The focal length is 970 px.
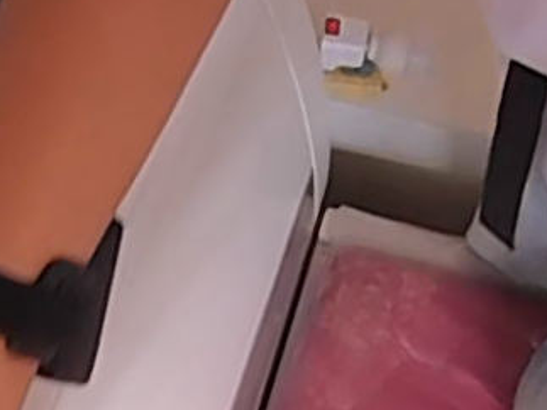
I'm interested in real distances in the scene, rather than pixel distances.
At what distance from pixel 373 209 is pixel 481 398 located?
0.236m

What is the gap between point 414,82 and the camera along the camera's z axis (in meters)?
0.998

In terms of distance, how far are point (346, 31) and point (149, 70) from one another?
672 mm

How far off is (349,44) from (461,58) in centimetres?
11.5

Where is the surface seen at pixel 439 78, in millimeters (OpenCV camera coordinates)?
(171, -130, 990)

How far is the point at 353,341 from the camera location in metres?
0.963

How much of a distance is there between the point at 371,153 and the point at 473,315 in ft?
0.671

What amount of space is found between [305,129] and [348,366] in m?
0.255

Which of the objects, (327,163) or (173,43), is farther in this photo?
(327,163)

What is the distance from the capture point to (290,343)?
1.004 meters

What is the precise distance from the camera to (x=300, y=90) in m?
1.018

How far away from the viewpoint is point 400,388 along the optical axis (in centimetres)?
94.8

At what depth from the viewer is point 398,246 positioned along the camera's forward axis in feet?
3.378

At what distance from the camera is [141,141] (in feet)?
1.116

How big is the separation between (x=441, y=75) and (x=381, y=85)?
6.3cm

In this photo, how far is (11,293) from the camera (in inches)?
12.85

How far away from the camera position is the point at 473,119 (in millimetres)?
998

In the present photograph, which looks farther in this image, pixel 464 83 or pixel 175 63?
pixel 464 83

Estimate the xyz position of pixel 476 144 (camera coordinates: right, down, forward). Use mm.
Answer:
(212, -63, 1007)

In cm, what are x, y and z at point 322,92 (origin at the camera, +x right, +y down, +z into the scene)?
(5.2, -11.9, 101.9)

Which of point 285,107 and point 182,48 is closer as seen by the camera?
point 182,48
